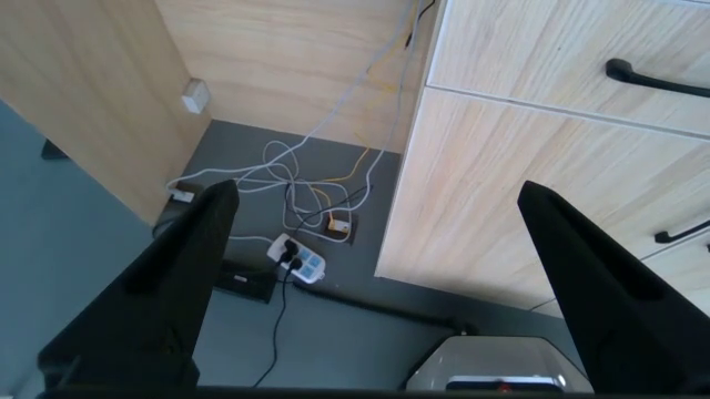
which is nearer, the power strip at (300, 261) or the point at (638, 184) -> The point at (638, 184), I think.
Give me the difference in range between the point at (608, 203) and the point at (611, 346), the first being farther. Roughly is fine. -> Estimated 42 cm.
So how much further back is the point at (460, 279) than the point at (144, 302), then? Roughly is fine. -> My estimate is 79 cm.
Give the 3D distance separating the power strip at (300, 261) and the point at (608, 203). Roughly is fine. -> I get 71 cm.
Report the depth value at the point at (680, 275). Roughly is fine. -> Approximately 65 cm.
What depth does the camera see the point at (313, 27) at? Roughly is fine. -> I'd say 85 cm.
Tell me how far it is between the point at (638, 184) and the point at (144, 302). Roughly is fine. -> Somewhere around 56 cm.
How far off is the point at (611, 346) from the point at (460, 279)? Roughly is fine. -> It's about 82 cm.
